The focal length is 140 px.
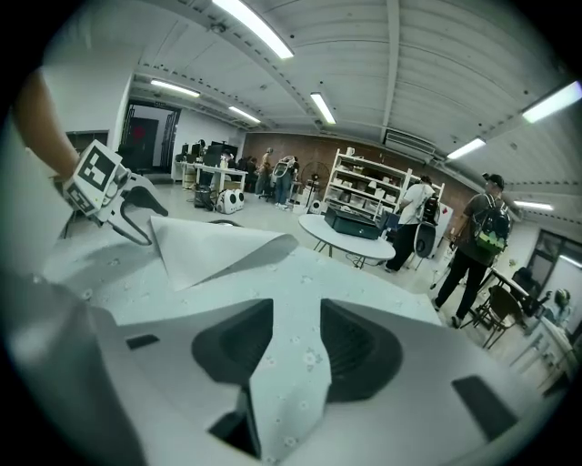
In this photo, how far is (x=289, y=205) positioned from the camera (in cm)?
422.5

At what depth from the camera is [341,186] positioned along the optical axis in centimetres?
368.6

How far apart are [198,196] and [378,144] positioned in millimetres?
4795

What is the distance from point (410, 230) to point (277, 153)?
5.113m

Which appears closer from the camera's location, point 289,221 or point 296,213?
point 289,221

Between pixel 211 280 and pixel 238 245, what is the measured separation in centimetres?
9.0

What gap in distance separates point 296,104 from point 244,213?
293.9 centimetres

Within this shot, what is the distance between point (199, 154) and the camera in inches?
108.04

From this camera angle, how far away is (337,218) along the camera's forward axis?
610mm

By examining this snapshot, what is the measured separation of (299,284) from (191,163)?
4.227m

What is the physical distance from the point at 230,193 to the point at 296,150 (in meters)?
3.461

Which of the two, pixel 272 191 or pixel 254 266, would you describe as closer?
pixel 254 266

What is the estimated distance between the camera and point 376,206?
3.326 metres

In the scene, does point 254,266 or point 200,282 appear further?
point 254,266

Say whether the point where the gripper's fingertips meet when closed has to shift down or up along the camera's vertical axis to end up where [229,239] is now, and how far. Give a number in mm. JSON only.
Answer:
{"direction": "up", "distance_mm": 36}

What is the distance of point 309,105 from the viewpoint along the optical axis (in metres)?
2.789

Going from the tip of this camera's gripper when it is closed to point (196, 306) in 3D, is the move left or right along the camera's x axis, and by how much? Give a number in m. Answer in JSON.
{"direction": "left", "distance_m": 0.135}

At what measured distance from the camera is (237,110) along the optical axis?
120.86 inches

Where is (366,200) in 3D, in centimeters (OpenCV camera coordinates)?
(189.6, -84.4, 344.2)

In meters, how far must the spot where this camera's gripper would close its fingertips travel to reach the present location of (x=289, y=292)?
0.137

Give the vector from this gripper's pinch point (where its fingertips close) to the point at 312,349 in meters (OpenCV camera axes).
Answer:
(0.027, 0.098, 0.037)

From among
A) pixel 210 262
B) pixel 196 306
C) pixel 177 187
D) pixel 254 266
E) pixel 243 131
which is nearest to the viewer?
pixel 196 306

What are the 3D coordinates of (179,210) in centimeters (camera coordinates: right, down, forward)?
(-205.5, -37.1, 196.3)

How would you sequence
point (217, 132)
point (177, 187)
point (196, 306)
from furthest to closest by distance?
point (217, 132) → point (177, 187) → point (196, 306)

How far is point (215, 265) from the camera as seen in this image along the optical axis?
0.237 meters

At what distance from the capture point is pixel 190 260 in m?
0.222

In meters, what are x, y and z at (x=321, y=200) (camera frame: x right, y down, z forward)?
(0.790, -1.002, 4.316)
